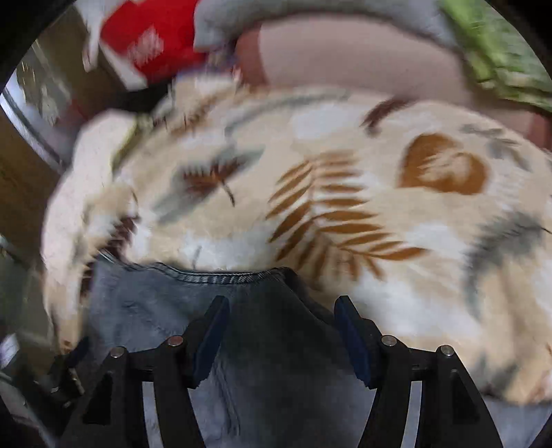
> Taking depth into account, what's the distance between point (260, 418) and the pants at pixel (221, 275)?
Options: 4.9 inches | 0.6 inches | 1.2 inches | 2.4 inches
4.9 inches
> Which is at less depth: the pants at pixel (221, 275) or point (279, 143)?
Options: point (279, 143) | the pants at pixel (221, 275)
the pants at pixel (221, 275)
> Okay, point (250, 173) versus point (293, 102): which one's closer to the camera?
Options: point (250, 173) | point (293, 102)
point (250, 173)
